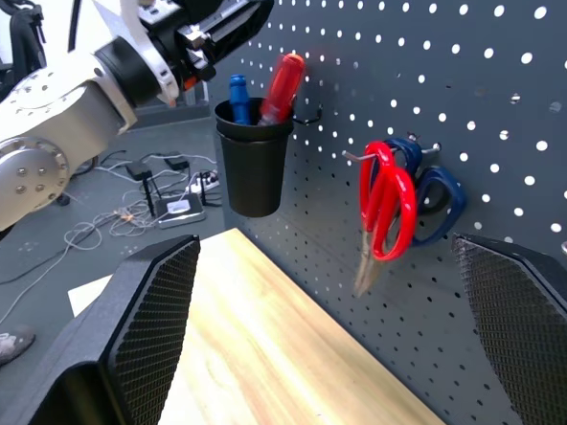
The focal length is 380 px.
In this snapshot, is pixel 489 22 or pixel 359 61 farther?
pixel 359 61

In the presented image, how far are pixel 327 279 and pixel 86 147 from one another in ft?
1.076

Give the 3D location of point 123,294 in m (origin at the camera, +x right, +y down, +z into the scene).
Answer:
(-0.030, 0.015, 0.070)

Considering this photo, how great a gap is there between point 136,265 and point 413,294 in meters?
0.323

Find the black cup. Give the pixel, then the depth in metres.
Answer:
(254, 163), 0.369 metres

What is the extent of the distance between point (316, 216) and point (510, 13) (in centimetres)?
29.1

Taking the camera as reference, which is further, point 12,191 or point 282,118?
point 282,118

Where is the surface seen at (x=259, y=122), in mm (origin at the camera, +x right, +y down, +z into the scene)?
(-25, -95, 395)

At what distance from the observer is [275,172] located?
0.386 m

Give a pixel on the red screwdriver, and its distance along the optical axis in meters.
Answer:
[282, 84], 0.343 meters

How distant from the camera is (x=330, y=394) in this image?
0.405 m

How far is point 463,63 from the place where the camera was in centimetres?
24.0

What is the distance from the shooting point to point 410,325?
0.375 meters

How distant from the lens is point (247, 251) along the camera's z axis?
631mm

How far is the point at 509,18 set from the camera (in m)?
0.208

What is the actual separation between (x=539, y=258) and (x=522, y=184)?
0.186m

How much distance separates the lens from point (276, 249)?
59.2cm

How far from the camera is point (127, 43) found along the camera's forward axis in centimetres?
25.2
